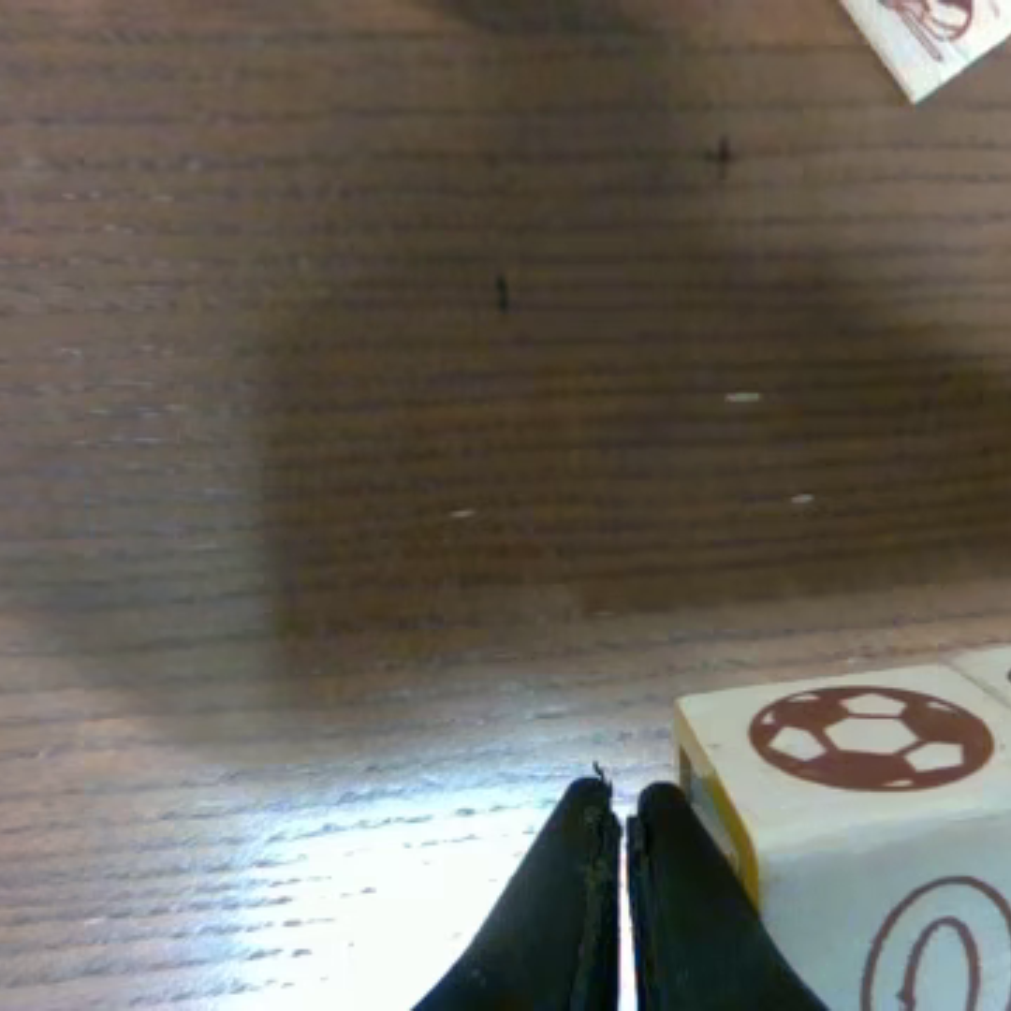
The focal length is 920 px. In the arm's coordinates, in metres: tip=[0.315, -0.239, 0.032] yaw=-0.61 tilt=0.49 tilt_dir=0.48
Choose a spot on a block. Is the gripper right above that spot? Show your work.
Block: at (914, 827)
Spot straight below the gripper: (557, 731)
Error right in the image ≈ 0.017 m
Error up in the image ≈ 0.008 m, after correcting for the viewing angle (in raw pixels, the point is below the landing spot)
Image right, in the arm's axes = (cos(yaw), sin(yaw)) = (cos(-0.61), sin(-0.61)) = (0.820, -0.573)
Image up, in the arm's axes = (-sin(yaw), cos(yaw)) = (0.573, 0.820)
Move = error right · image right + error up · image up = 0.017 · (0.820, -0.573) + 0.008 · (0.573, 0.820) = (0.019, -0.003) m
Target = tip + move = (0.315, -0.239) + (0.019, -0.003) = (0.334, -0.242) m
Distance to move = √(0.019² + (-0.003)²) = 0.019 m
Lined up (within 0.02 m)? 0.019 < 0.02, so yes
